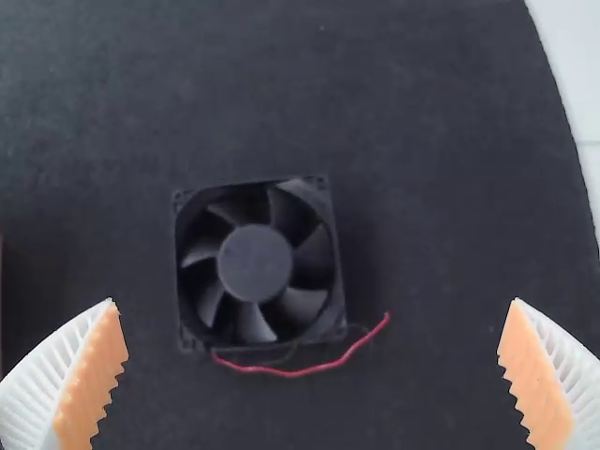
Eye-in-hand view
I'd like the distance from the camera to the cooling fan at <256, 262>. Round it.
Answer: 0.28 meters
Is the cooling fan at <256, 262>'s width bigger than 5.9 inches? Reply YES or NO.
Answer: NO
